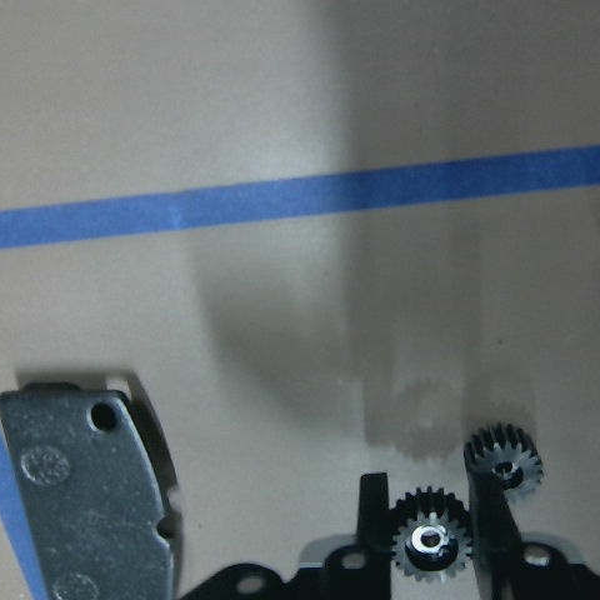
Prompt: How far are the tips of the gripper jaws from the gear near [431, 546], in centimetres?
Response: 2.4

